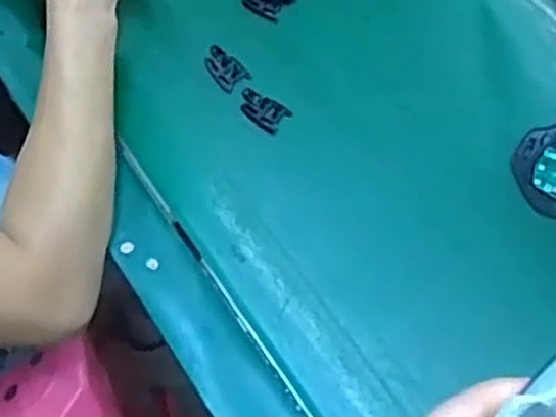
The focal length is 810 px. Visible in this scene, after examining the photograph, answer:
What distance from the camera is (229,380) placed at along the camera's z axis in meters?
0.57

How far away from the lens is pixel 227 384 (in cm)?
56.5

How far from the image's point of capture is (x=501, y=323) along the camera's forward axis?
0.58m

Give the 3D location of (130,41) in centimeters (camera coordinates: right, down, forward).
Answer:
(-12.5, -14.2, 68.2)

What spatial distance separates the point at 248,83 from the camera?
0.67m

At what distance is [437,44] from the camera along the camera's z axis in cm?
68.5

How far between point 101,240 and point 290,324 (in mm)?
151

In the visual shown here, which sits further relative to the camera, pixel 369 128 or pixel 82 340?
pixel 82 340

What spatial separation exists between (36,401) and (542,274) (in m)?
0.54

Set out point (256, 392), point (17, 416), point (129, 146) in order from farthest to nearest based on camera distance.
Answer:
point (17, 416)
point (129, 146)
point (256, 392)

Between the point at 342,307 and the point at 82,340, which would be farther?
the point at 82,340

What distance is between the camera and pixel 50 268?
546mm

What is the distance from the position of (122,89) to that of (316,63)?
0.534 feet

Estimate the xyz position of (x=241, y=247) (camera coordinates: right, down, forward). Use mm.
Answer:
(-27, 29, 609)

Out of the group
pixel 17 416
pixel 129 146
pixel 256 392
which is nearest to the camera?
pixel 256 392

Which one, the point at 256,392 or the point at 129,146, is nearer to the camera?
the point at 256,392

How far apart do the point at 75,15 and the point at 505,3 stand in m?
0.36

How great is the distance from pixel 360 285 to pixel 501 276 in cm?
10.4

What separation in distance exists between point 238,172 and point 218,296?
10.2 centimetres

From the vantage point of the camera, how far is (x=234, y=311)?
58.7 cm

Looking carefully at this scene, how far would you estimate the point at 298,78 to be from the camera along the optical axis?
670 mm

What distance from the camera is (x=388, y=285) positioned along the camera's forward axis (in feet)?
1.94

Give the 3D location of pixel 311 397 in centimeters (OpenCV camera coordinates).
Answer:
(2.3, 12.9, 55.8)
